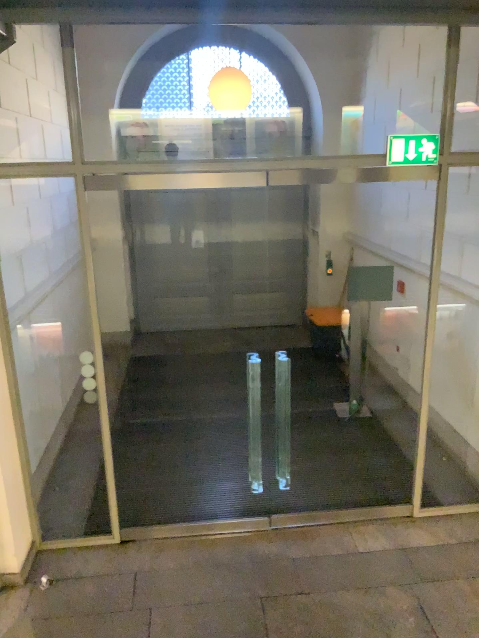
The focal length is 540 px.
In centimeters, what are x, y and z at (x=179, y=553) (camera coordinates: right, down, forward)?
(-46, 189, 418)

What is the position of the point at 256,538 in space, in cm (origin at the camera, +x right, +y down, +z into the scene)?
(15, 183, 433)

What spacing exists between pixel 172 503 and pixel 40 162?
304 cm

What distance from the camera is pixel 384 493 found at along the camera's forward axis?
4.84 metres

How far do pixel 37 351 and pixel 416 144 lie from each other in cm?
367

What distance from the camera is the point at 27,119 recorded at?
479 cm

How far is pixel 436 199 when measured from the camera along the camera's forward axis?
3.92 m

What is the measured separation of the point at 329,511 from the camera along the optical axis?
465cm

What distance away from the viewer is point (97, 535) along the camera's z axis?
4.34 metres

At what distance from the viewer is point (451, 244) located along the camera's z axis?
4328 mm

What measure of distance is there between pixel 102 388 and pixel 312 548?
206 centimetres

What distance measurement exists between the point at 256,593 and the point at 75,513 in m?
1.74

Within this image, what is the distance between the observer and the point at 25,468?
13.2 feet

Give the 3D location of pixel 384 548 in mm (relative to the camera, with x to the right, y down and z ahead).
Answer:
(1140, 1850, 4188)

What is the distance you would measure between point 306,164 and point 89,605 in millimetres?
3428

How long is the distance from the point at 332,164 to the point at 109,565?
3407 millimetres

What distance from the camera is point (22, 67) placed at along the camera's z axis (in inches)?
185

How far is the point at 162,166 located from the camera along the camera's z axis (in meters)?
3.73
